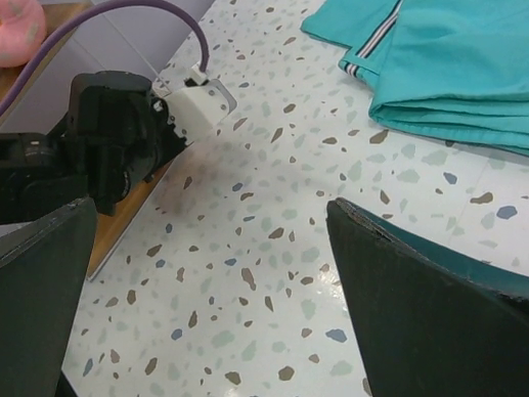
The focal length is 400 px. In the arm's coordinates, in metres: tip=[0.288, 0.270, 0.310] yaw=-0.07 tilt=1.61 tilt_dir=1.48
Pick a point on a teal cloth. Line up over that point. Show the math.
Teal cloth: at (448, 74)
Going straight down, the gripper lands at: (394, 378)
Offset right in the image ≈ 0.143 m
Offset up in the image ≈ 0.256 m
Image right, in the arm's axes = (cos(yaw), sin(yaw)) = (cos(-0.07), sin(-0.07)) = (0.998, -0.070)
Image up, in the arm's axes = (-sin(yaw), cos(yaw)) = (0.070, 0.998)
Move = offset right * image right + offset up * image up = 0.143 * (0.998, -0.070) + 0.256 * (0.070, 0.998) = (0.161, 0.245) m
Goal = tip + move = (0.288, 0.270) + (0.161, 0.245) = (0.449, 0.515) m
Distance to move = sqrt(0.161^2 + 0.245^2) = 0.293 m
Lined up before moving (within 0.02 m)? 0.293 >= 0.02, so no
